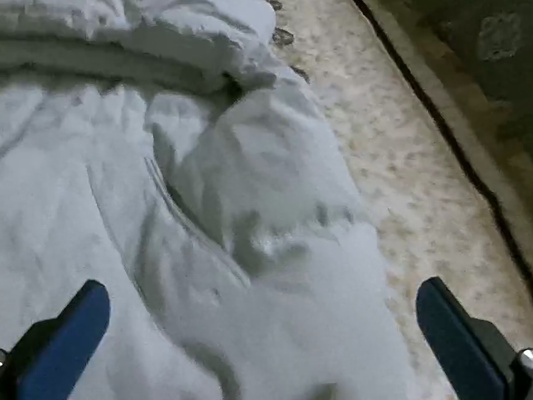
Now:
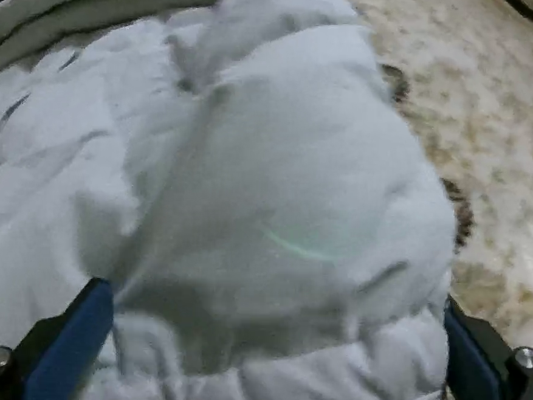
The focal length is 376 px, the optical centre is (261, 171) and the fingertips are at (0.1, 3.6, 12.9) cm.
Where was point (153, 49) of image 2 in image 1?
[137, 137]
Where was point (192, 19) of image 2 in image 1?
[179, 109]
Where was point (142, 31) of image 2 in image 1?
[124, 106]
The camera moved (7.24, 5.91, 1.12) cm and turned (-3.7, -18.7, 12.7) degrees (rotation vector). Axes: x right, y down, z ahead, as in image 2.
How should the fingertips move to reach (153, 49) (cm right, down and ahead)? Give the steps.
Same point in image 1: (137, 137)
Lens distortion: significant, but it mostly cancels in the depth
Without the rotation = (137, 137) rotated by (3.7, 18.7, -12.7) degrees = (256, 128)
Parallax in x = 256 − 153 = 103 px
Pixels from centre = 256 − 261 = -5 px
Depth = (focal length × move right − pixels from centre × move ahead) / parallax = (376 × 7.24 − (-5) × 1.12) / 103 = (2722.24 − (-5.6)) / 103 = 2727.84 / 103 = 26.5 cm
Right of the camera ≈ -8.1 cm
Down from the camera ≈ -9.2 cm
Offset = (right, down, depth) − fingertips = (-8.1, -9.2, 26.5) − (0.1, 3.6, 12.9) = (-8.2, -12.8, 13.6) cm
Between the fingers? no
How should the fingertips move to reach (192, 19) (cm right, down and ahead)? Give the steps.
Same point in image 1: (179, 109)
Lens distortion: significant, but it mostly cancels in the depth
Without the rotation = (179, 109) rotated by (3.7, 18.7, -12.7) degrees = (288, 91)
Parallax in x = 288 − 192 = 96 px
Pixels from centre = 288 − 261 = 27 px
Depth = (focal length × move right − pixels from centre × move ahead) / parallax = (376 × 7.24 − 27 × 1.12) / 96 = (2722.24 − 30.24) / 96 = 2692 / 96 = 28.0 cm
Right of the camera ≈ -5.5 cm
Down from the camera ≈ -12.2 cm
Offset = (right, down, depth) − fingertips = (-5.5, -12.2, 28.0) − (0.1, 3.6, 12.9) = (-5.6, -15.8, 15.1) cm
Between the fingers? no
